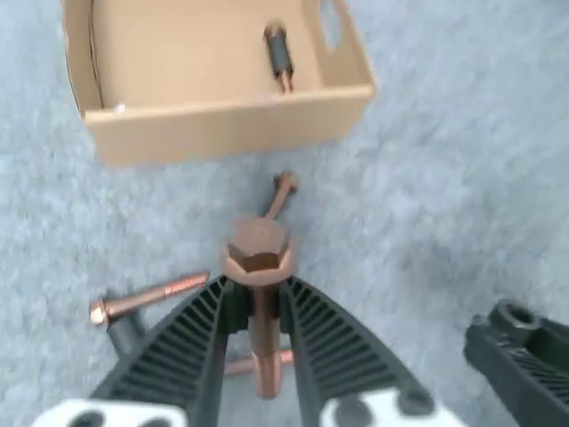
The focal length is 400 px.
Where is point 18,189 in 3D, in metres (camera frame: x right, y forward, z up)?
(-0.182, 0.277, 0.017)

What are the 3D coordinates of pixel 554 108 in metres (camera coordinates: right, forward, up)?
(0.270, 0.400, 0.104)

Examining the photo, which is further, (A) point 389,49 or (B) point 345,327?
(A) point 389,49

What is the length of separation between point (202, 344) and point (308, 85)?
0.969 feet

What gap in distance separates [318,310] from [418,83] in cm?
33.0

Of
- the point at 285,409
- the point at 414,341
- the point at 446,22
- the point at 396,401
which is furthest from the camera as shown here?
the point at 446,22

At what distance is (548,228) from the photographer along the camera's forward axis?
1.157 ft

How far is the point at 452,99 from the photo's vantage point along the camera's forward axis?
1.240ft

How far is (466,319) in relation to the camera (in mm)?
309

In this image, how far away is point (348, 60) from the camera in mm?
309

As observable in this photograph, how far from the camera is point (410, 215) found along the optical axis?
0.330m

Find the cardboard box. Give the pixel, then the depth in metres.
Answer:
(232, 133), 0.281 metres

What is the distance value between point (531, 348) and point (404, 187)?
0.176 metres

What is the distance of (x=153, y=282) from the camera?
27.3 centimetres

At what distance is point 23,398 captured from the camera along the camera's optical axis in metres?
0.236

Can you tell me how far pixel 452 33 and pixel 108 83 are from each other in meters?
0.329

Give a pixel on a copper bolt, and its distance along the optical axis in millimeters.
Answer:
(259,253), 106 millimeters

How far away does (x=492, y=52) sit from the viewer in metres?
0.408

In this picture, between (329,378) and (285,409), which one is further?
(285,409)
